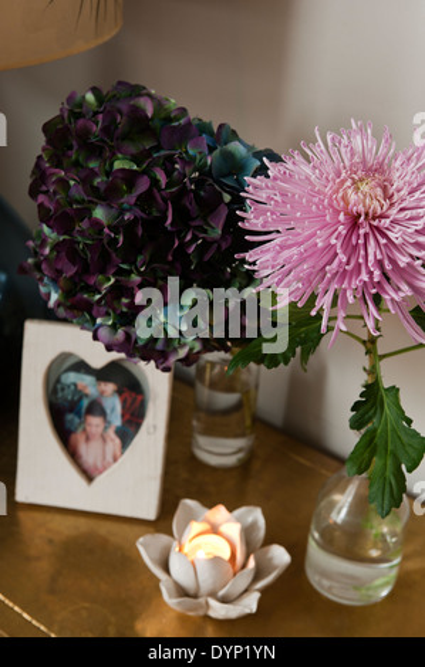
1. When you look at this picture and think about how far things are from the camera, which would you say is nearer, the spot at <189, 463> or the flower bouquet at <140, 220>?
It's the flower bouquet at <140, 220>.
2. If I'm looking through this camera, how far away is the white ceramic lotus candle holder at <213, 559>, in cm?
The camera is 90.3 centimeters from the white ceramic lotus candle holder at <213, 559>.
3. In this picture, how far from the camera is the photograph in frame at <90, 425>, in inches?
The photograph in frame at <90, 425> sits about 40.2 inches away.
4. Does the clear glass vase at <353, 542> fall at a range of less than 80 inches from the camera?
Yes.
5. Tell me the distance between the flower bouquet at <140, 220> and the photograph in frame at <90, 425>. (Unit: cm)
About 22.0 centimeters, straight-line.
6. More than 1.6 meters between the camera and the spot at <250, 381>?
No.
